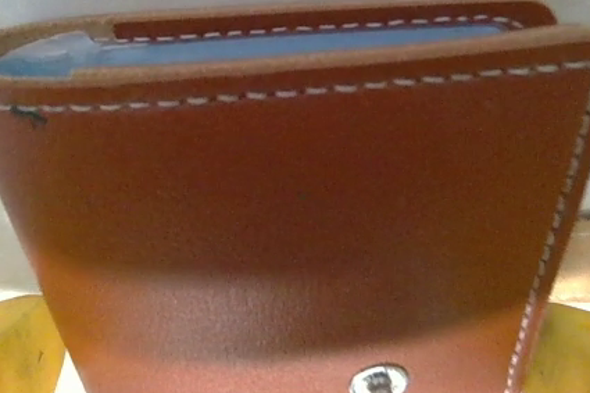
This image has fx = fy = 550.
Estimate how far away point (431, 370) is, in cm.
8.0
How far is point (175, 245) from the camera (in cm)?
6.4
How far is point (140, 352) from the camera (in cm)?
7.5
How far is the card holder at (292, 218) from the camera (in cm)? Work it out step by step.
Real size ≈ 6.9 cm
Opposite edges: (15, 227), (569, 227)
Size in the image = 569 - 15 = 554 px
Distance = focal length · real size / size in the image = 550 · 6.9 / 554 = 6.9 cm
